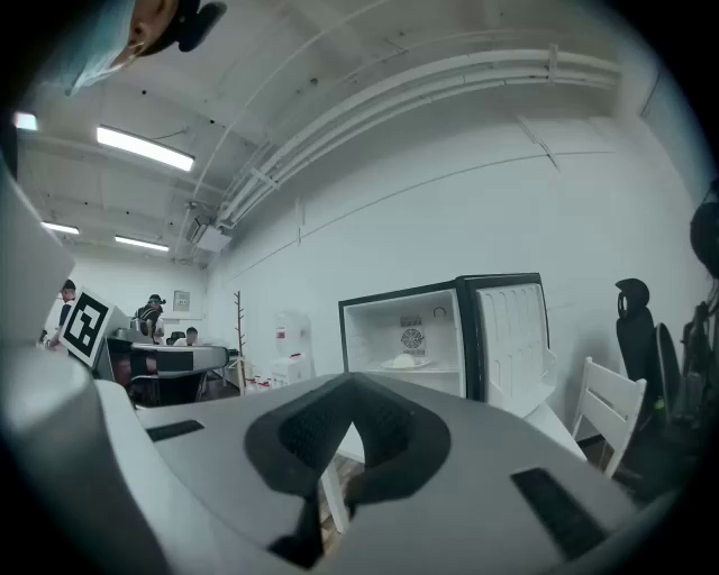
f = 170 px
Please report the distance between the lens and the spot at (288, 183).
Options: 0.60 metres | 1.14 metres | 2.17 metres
2.17 metres
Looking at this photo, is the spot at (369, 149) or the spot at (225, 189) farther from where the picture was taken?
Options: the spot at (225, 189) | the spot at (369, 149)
the spot at (225, 189)
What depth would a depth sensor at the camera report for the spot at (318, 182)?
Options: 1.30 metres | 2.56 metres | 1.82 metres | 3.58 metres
1.82 metres
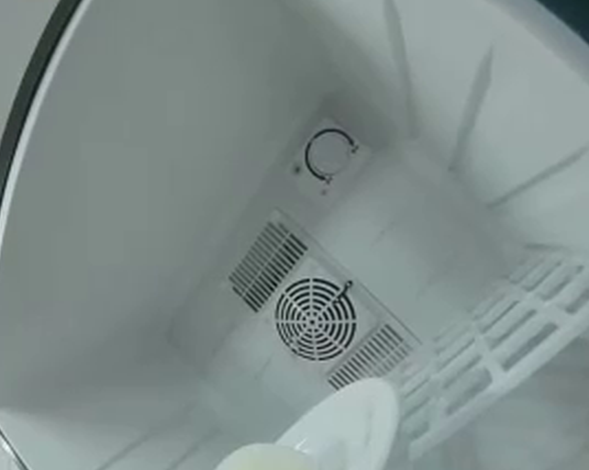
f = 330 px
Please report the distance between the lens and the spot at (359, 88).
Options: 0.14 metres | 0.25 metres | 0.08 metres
0.25 metres
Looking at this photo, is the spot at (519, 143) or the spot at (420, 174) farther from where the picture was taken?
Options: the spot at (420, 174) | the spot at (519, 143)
the spot at (420, 174)
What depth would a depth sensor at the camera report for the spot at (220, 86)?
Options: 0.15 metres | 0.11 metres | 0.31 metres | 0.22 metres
0.22 metres
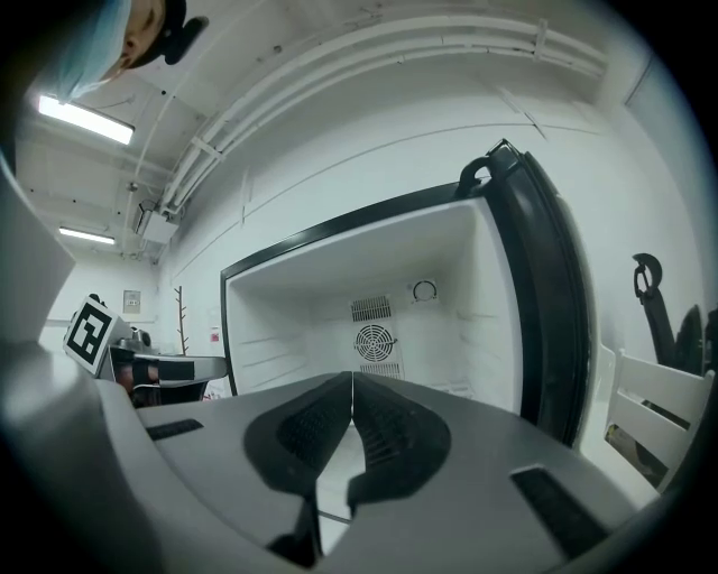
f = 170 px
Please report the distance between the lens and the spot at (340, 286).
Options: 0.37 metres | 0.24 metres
0.37 metres
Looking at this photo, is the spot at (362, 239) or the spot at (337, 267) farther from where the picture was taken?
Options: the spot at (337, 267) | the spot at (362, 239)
the spot at (337, 267)
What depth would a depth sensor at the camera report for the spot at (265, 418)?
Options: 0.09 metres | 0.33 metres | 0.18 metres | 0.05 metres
0.05 metres
